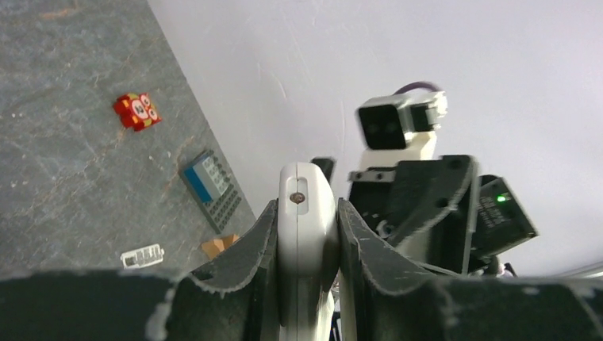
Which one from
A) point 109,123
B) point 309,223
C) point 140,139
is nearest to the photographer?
point 309,223

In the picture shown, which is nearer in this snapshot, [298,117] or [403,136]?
[403,136]

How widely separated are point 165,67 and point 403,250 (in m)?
0.63

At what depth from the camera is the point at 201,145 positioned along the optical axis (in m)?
0.68

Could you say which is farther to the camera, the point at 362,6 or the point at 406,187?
the point at 362,6

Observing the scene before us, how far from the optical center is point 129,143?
0.50 metres

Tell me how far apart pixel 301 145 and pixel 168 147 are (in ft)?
1.00

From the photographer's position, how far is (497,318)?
0.03 meters

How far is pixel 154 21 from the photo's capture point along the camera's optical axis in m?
0.69

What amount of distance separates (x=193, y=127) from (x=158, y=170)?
0.17 metres

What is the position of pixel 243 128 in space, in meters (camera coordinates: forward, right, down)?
(0.798, -0.132, -0.099)

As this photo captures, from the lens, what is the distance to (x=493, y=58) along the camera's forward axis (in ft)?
2.22

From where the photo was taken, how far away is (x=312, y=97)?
29.84 inches

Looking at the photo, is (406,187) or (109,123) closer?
(406,187)

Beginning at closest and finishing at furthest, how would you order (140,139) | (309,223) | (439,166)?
(309,223) → (439,166) → (140,139)

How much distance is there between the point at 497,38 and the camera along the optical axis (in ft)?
2.18

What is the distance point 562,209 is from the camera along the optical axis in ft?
2.38

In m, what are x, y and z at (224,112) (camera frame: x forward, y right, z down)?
(0.796, -0.176, -0.135)

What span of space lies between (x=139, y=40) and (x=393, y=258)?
2.188 ft

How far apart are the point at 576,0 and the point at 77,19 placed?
866mm

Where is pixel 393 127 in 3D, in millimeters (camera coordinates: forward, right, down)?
(277, 76, -36)

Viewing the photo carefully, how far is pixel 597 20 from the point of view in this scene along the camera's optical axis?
626mm

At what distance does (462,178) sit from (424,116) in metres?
0.08
